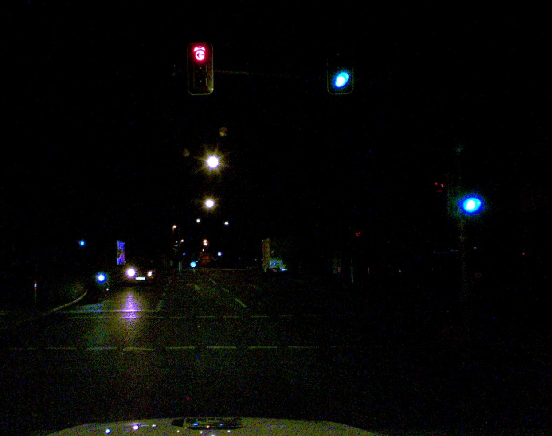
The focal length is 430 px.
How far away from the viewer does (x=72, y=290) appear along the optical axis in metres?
14.3

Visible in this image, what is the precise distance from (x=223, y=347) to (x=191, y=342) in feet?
2.22

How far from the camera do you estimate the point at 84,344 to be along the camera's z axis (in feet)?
23.6

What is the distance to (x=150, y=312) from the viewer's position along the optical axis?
11584 mm

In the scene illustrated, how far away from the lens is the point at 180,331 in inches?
340

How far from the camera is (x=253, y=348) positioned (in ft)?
23.3

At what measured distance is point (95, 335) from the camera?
8032 mm

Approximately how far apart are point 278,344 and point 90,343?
340cm

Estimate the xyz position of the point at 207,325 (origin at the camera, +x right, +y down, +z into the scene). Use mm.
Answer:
(-1562, 2386, 9414)

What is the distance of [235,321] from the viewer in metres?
10.2

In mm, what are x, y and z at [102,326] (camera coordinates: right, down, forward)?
(-3945, 2414, 9103)

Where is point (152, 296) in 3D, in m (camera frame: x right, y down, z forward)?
(-4.94, 3.07, 16.42)

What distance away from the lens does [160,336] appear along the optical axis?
806cm

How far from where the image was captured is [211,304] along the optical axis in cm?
1391
